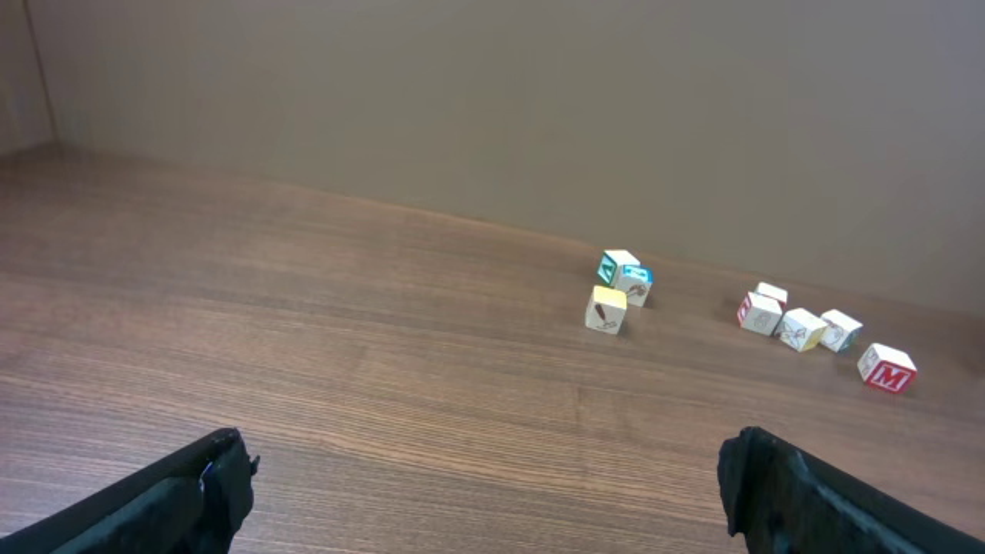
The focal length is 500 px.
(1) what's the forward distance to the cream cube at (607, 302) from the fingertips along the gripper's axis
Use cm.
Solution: About 32.7 cm, forward only.
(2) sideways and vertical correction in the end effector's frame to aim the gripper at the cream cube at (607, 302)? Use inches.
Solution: Go 4.0 in to the right and 5.8 in down.
